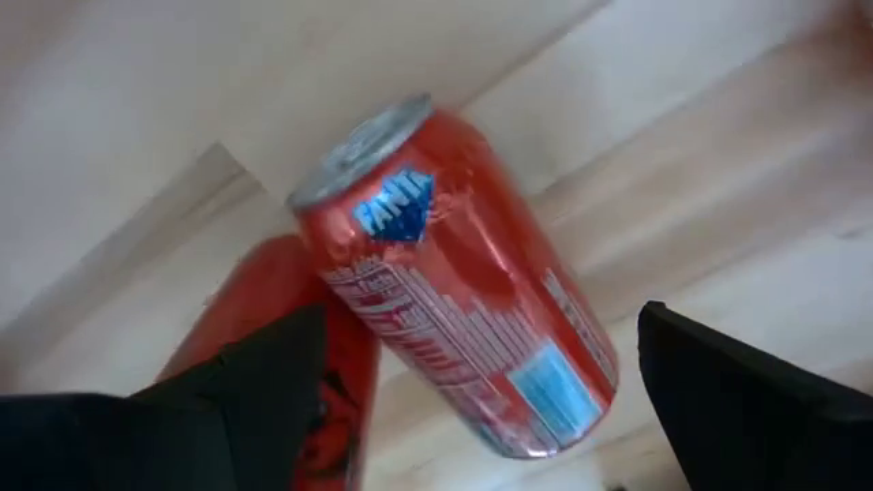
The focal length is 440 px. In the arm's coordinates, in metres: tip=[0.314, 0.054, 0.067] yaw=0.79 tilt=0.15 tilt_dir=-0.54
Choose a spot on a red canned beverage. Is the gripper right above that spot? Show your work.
Red canned beverage: pixel (438, 261)
Going straight down, the gripper lands at: (484, 321)
Gap right in the picture ≈ -0.011 m
Gap up in the picture ≈ 0.018 m
Picture right, in the arm's axes = (cos(yaw), sin(yaw)) = (cos(0.79), sin(0.79)) = (0.704, 0.710)
Picture up, in the arm's axes = (-sin(yaw), cos(yaw)) = (-0.710, 0.704)
Move = gap right × picture right + gap up × picture up = -0.011 × (0.704, 0.710) + 0.018 × (-0.710, 0.704) = (-0.021, 0.005) m
Goal = tip + move = (0.314, 0.054) + (-0.021, 0.005) = (0.293, 0.059) m
Length of the move = √((-0.021)² + 0.005²) = 0.022 m
Lined up (within 0.02 m)? 0.022 ≥ 0.02, so no
